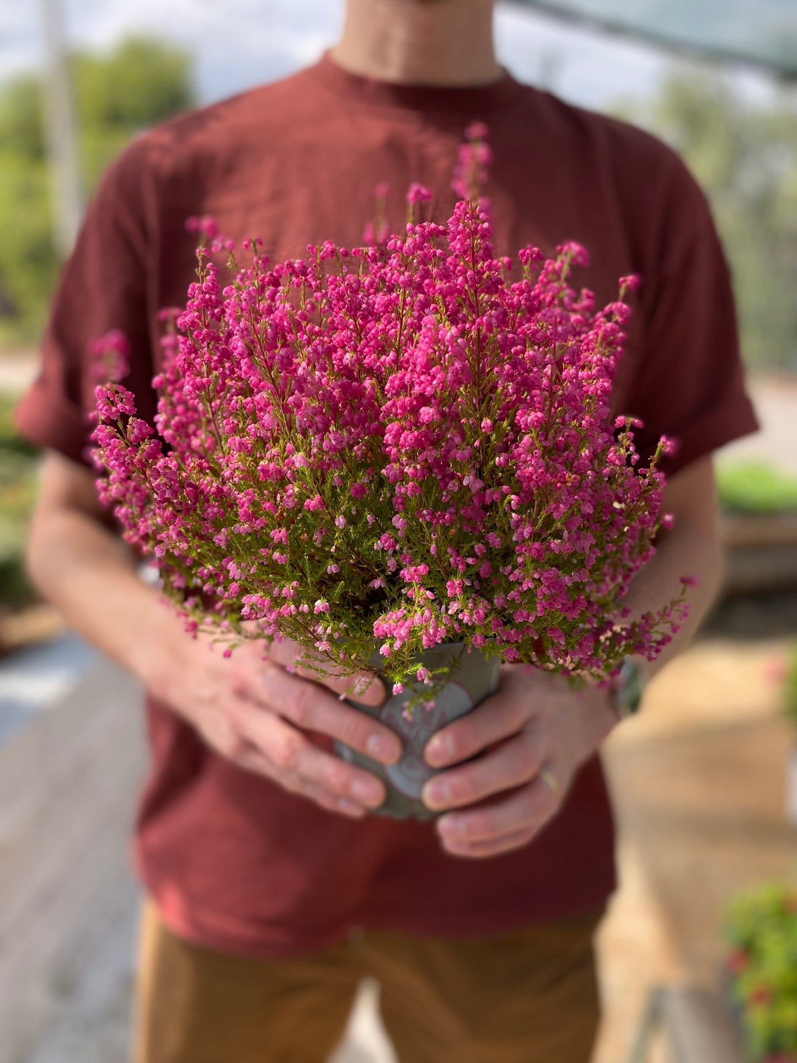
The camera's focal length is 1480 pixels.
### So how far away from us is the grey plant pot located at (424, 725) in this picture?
36.3 inches

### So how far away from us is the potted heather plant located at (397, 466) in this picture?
29.6 inches

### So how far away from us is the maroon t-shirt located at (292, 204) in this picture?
40.0 inches

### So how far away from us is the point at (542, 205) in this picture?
40.2 inches

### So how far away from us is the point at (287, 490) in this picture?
30.0 inches

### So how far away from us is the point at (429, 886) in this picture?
45.3 inches

